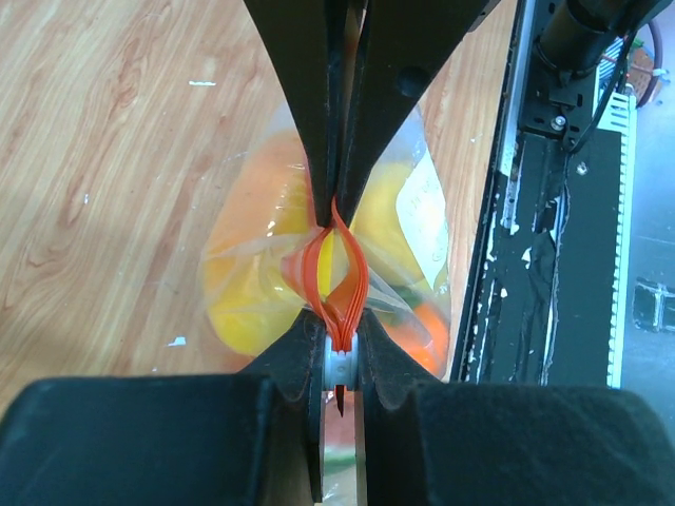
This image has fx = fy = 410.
Given pixel (408, 247) and pixel (293, 375), the farther one from the lens is pixel (408, 247).
From the lens, pixel (225, 89) is about 40.7 cm away.
The estimated depth of pixel (494, 15) from the camera is 44.8 cm.
With pixel (141, 467) set to zero depth, pixel (446, 44) sits at 5.2 cm.
The distance between the lens and pixel (192, 359) is 33.6 cm.
